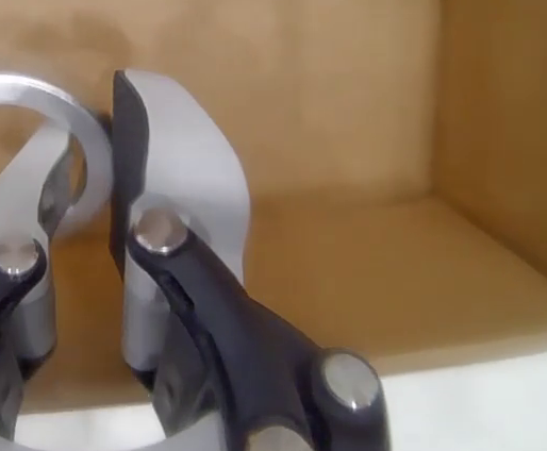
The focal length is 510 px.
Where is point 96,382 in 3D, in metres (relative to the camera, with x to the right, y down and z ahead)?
(-0.039, 0.036, 0.117)

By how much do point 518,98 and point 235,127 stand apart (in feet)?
0.243

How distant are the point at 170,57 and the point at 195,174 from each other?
0.064 metres

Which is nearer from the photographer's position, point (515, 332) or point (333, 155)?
point (515, 332)

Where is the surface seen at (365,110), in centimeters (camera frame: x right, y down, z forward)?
(2.8, -3.6, 17.4)

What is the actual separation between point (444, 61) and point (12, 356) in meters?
0.148

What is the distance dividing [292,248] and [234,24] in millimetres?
69

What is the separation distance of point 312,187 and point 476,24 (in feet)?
0.217

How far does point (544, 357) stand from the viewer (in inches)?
9.70

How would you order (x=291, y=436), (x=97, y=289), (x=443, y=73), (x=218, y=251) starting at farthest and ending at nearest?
(x=443, y=73) > (x=97, y=289) > (x=218, y=251) > (x=291, y=436)

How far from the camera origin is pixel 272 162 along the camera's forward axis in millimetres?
172

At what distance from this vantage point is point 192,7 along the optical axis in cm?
14.3

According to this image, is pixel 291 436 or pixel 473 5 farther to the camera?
pixel 473 5

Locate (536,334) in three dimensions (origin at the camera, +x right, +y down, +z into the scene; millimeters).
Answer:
(59, 24, 147)

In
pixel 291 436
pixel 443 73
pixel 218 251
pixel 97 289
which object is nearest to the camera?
pixel 291 436

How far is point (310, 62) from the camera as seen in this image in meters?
0.162

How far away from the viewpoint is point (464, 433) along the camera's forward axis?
0.836 feet

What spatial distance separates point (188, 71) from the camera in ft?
0.495

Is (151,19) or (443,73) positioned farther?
(443,73)

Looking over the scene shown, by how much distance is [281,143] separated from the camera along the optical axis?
171 millimetres

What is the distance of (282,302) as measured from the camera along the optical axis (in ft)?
0.479

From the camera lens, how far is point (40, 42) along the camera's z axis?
13.3cm

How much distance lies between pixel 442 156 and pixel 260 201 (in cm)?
5.9
